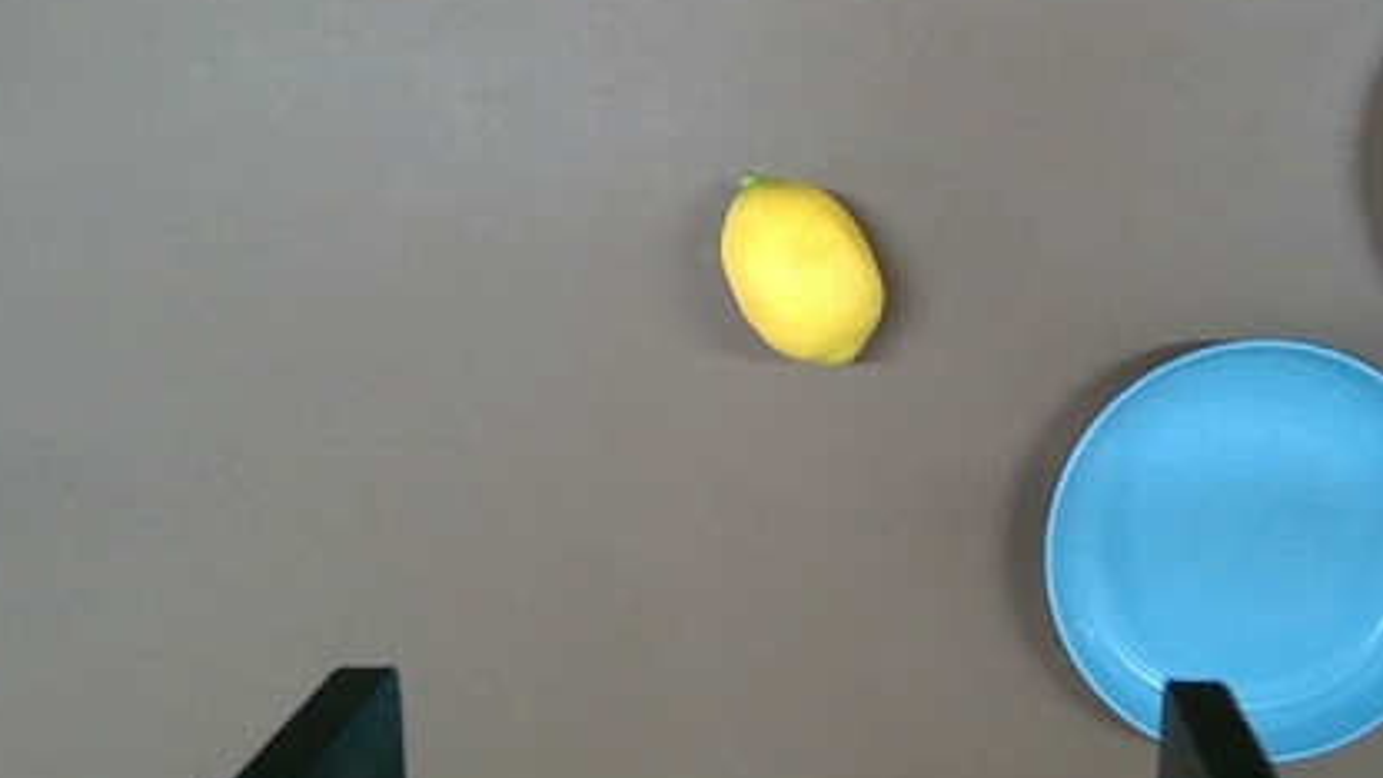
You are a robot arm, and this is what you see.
Which horizontal direction in the frame leads the yellow lemon to the blue plate at pixel (1264, 510)?
Right

Compared to the blue plate at pixel (1264, 510), is the yellow lemon down or up on screen?
Up

Is the yellow lemon over 3.4 in across?
No

